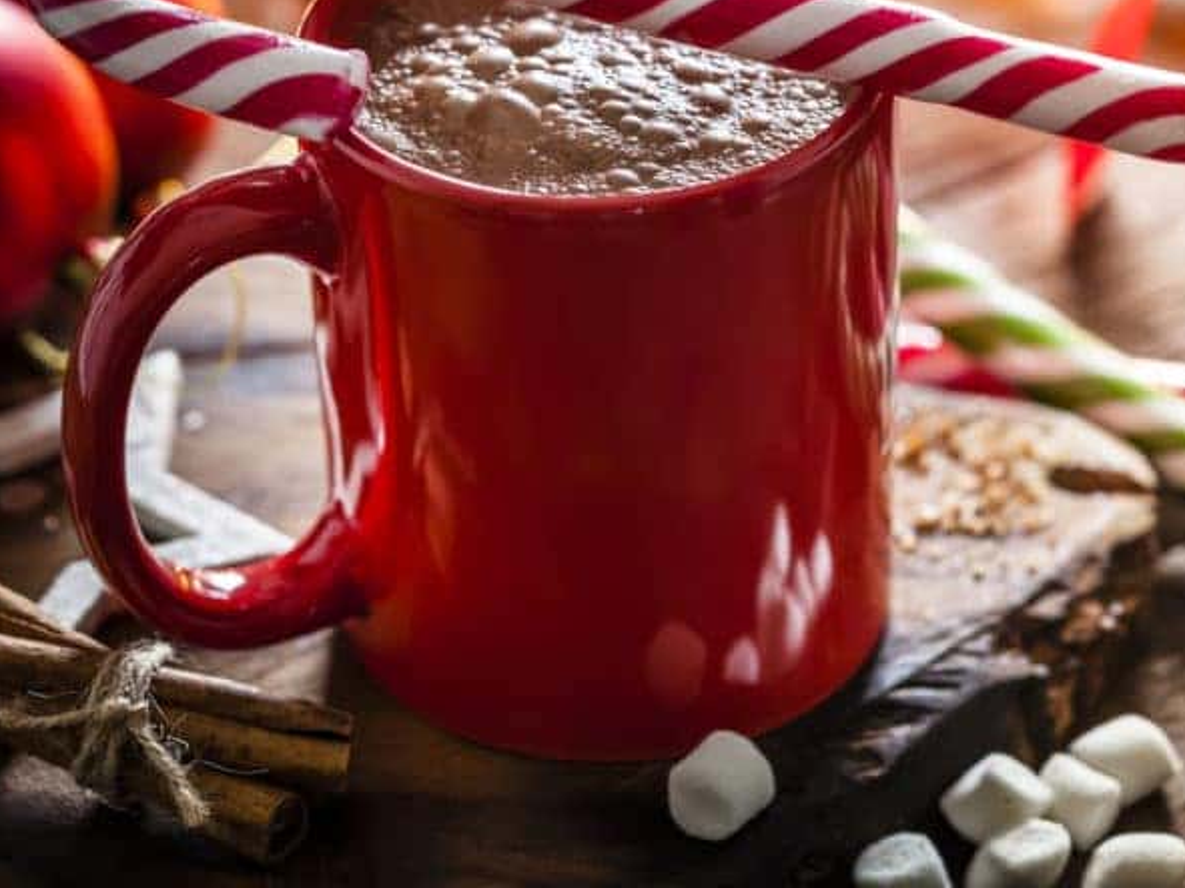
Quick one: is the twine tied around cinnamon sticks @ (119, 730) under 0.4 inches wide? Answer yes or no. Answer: no
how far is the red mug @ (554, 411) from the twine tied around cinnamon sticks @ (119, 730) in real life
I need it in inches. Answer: 2.9
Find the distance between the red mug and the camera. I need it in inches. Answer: 17.2
